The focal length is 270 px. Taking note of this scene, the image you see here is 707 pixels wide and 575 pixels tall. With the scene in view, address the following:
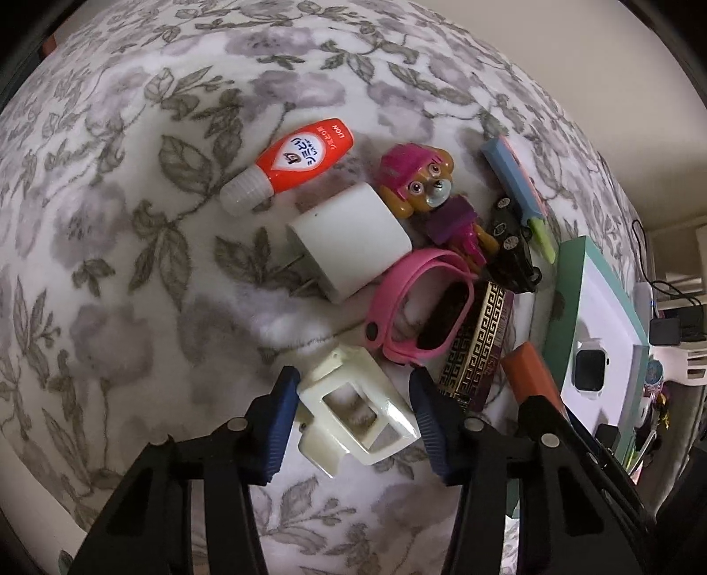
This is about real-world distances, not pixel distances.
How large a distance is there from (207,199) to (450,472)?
0.159 metres

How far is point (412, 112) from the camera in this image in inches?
6.34

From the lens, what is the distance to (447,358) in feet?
0.475

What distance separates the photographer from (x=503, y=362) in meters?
0.140

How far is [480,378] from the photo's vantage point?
133mm

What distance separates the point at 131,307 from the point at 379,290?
127 millimetres

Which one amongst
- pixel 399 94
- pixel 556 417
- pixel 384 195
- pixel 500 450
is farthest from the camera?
pixel 399 94

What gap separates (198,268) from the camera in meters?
0.118

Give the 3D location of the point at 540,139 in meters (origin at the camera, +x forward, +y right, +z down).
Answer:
(0.206, 0.209, -0.184)

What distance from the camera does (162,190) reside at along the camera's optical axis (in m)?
0.115

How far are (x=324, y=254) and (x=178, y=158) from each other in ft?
0.366

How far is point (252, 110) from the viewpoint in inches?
5.17

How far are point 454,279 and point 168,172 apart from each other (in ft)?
0.578

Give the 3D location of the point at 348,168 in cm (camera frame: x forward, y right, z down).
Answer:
(14.4, -0.2, -7.8)

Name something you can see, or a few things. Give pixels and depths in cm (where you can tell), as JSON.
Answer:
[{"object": "pink band", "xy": [420, 305]}, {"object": "floral blanket", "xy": [132, 221], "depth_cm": 10.9}, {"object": "orange tube", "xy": [300, 159], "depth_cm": 11.8}, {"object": "white plug adapter", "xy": [349, 239], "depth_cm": 11.3}, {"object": "cream plastic clip", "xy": [353, 411], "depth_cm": 11.9}]

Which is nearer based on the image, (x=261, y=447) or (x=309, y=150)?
(x=261, y=447)

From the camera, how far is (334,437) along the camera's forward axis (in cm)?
10.9

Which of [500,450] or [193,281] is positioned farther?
[193,281]
